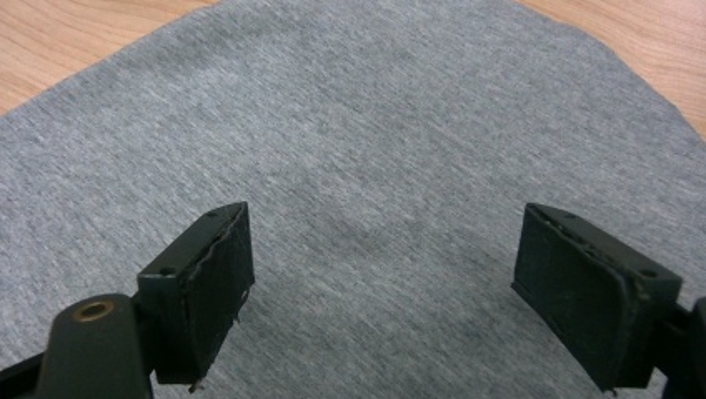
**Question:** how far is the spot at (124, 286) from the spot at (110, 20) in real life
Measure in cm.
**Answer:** 12.4 cm.

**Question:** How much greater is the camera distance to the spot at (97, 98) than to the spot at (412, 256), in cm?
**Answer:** 2.1 cm.

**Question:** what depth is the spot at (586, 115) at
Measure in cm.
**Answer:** 13.5 cm.

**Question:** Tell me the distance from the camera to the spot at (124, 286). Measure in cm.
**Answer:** 11.0 cm.

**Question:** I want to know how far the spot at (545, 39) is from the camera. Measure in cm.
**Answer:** 14.8 cm.

